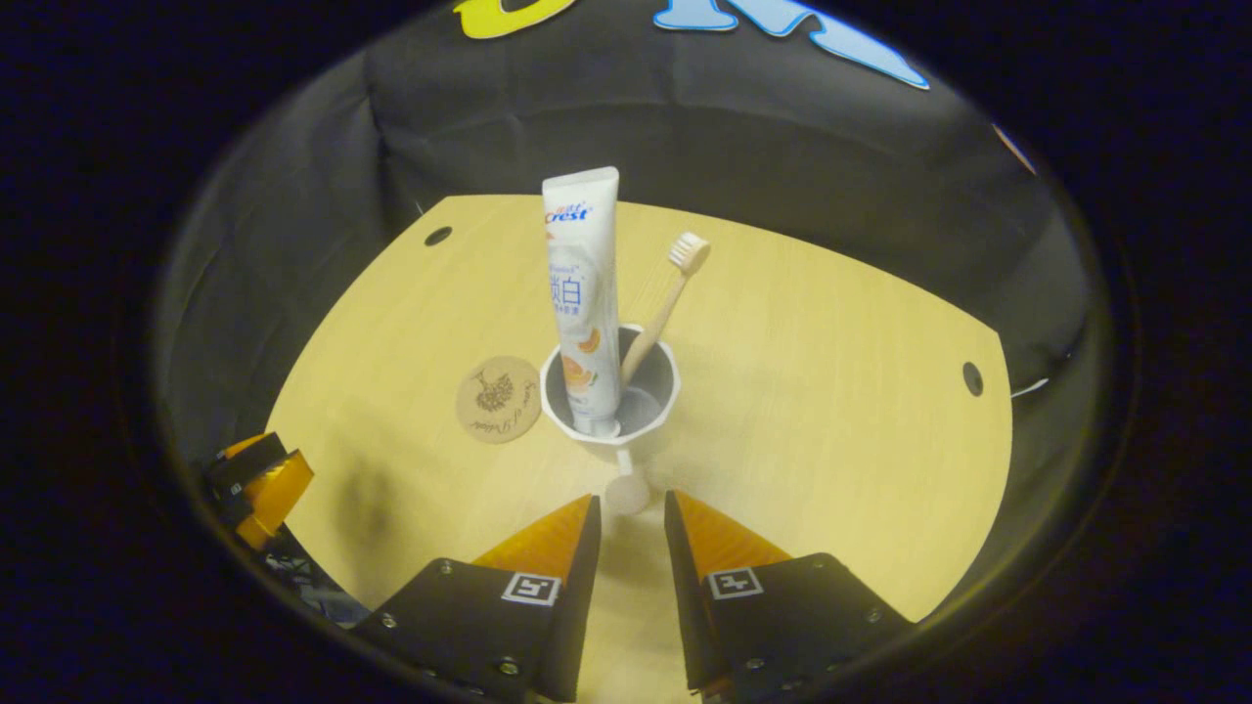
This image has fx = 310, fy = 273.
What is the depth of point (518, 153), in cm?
43.6
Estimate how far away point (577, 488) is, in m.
0.238
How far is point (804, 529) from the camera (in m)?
0.197
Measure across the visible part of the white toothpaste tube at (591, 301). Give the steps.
Physical size ≈ 3.1 cm
Opposite edges: (553, 302), (616, 301)
Size in pixels = √((616 − 553)² + (302 − 301)²) = 63 px
